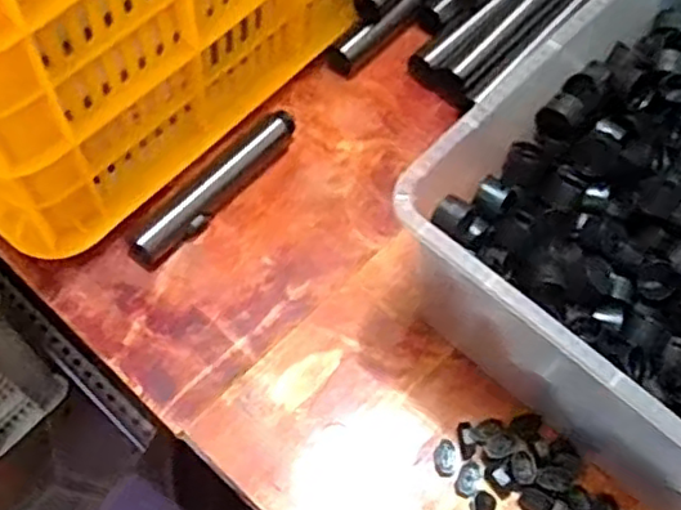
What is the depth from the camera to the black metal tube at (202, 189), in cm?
55.0
